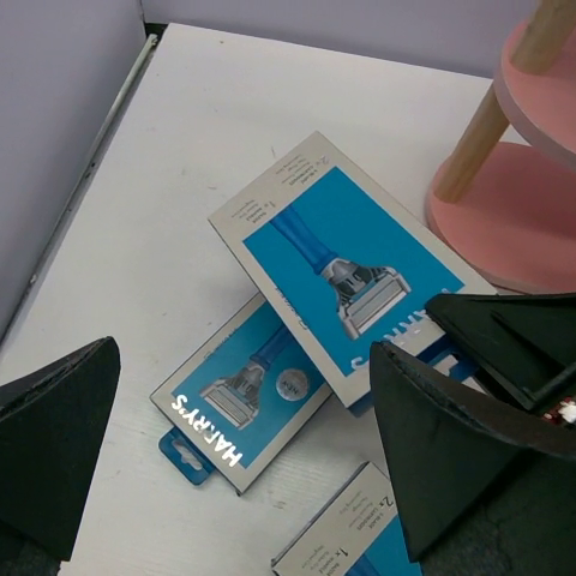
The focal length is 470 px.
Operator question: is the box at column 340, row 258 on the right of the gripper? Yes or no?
yes

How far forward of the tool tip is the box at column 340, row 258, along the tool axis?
13.6 centimetres

